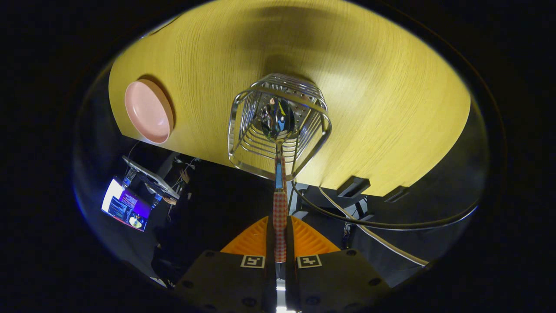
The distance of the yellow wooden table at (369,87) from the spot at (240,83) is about 17.3 centimetres.
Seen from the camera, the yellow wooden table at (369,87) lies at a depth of 13.1 centimetres.
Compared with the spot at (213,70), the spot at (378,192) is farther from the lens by 18.5 centimetres.
